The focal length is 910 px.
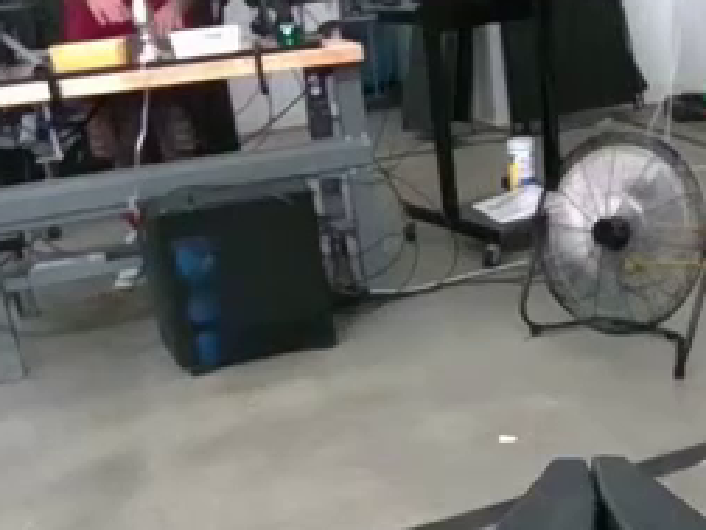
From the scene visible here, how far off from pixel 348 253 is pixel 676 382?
1201mm

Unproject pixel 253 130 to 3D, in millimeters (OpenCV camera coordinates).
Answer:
(-318, -447, 3201)

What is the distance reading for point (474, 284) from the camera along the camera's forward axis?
9.849 feet

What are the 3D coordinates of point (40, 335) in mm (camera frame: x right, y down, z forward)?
(-986, 234, 3098)

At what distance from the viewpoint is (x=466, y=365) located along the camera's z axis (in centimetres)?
242.9

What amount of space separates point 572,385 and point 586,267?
320 millimetres

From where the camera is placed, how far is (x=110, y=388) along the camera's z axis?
2.637 meters

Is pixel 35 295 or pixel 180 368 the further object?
pixel 35 295

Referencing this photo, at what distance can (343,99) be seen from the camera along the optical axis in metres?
2.834

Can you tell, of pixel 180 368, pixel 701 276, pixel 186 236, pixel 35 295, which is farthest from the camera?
pixel 35 295

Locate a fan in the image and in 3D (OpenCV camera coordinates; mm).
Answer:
(620, 234), at (683, -80, 2251)

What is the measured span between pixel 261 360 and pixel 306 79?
0.859 m

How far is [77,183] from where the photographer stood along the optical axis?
2.580 m

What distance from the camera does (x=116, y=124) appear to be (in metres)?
2.907

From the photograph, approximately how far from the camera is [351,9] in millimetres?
3043

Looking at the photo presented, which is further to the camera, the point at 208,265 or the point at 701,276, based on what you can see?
the point at 208,265

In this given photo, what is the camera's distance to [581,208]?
231.6 centimetres

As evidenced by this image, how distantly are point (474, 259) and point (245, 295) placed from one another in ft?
3.104
